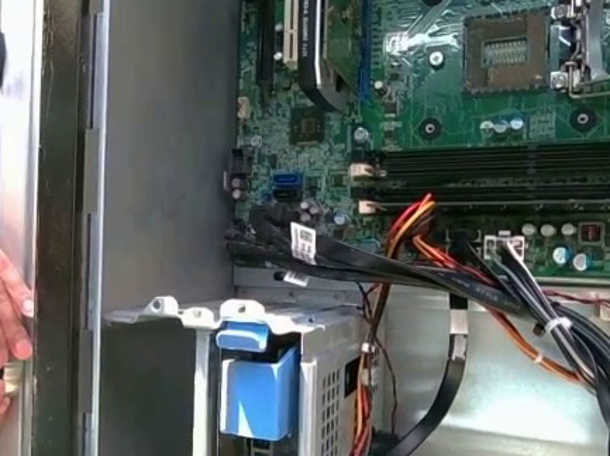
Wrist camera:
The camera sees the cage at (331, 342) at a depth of 23.2 cm.
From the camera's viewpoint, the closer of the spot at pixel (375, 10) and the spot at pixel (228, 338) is the spot at pixel (228, 338).
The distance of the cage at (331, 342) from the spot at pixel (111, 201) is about 10.8 cm.
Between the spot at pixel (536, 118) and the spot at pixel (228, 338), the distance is 20.5 cm.
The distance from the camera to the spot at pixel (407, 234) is 25.5 cm.
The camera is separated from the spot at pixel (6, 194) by 44.8 cm.
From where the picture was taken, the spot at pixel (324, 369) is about 22.0 cm away.
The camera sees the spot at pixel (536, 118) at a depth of 30.1 cm.
